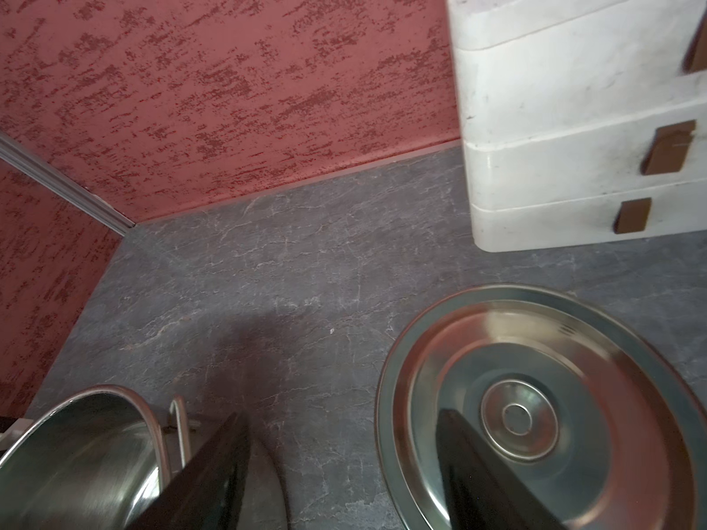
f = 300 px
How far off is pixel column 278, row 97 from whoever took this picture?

approx. 47.3 cm

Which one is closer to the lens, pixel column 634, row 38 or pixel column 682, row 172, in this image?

pixel column 634, row 38

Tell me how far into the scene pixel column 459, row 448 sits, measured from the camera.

approx. 7.8 cm

